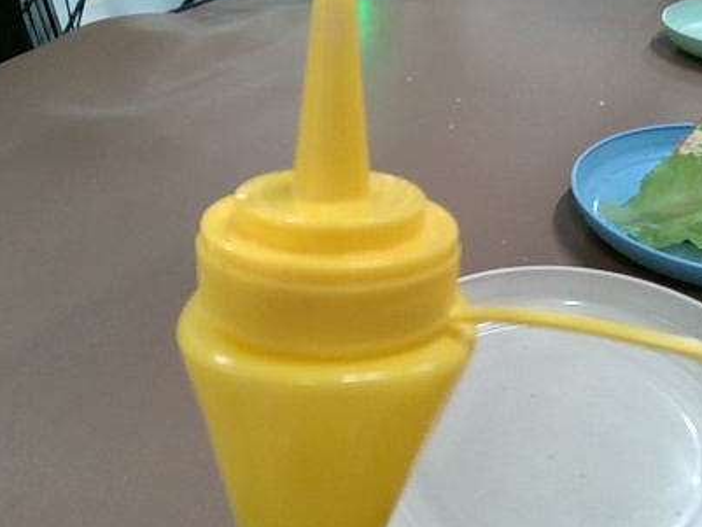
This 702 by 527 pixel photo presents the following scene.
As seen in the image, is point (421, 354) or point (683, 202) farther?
point (683, 202)

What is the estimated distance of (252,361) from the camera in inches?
3.41

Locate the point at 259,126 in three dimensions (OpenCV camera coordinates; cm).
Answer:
(-8.1, -12.2, 61.5)

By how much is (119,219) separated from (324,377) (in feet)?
1.466

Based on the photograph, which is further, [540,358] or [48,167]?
[48,167]

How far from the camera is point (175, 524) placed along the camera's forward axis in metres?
0.280

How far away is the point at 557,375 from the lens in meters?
0.322

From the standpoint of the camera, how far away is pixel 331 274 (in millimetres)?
85

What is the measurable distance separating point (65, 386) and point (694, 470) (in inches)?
11.97

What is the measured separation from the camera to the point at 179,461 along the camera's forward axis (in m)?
0.309

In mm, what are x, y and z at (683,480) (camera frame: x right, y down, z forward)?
(136, 89, 267)

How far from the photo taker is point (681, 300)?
32.8 cm

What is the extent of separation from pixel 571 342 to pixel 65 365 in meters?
0.269

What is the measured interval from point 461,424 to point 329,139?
0.775 feet

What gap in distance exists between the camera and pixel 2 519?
290 millimetres

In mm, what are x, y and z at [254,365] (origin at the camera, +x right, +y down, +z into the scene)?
(-12, 13, 86)

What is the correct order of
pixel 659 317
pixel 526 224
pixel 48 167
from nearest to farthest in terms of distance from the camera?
pixel 659 317
pixel 526 224
pixel 48 167

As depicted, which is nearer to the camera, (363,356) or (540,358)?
(363,356)

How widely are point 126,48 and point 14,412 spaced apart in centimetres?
62.2

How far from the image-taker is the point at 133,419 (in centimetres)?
33.2

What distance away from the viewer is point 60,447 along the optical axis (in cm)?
32.2

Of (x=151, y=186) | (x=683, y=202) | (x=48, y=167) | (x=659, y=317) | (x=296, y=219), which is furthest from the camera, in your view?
(x=48, y=167)
